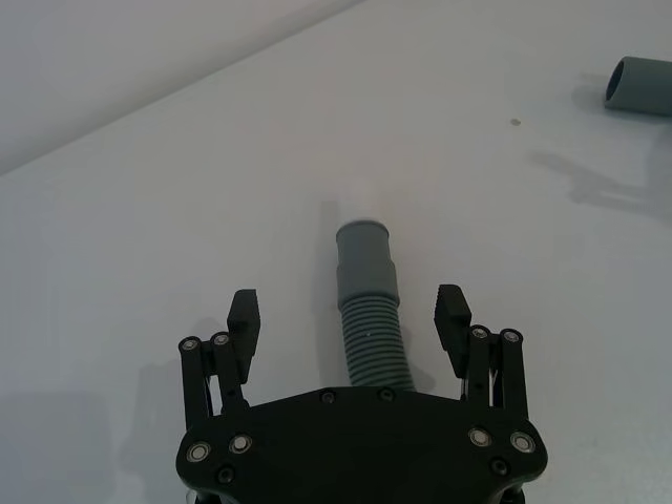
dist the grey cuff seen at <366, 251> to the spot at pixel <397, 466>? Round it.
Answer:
Roughly 10 centimetres.
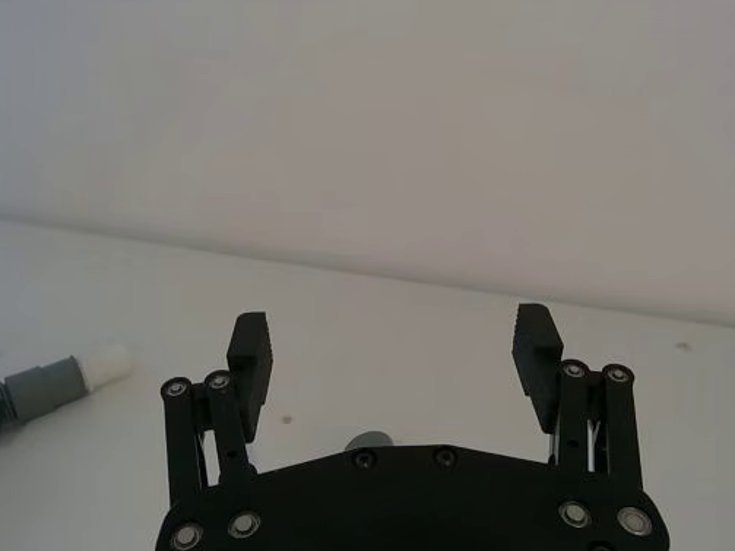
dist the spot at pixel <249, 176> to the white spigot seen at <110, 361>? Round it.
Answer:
Roughly 18 centimetres.
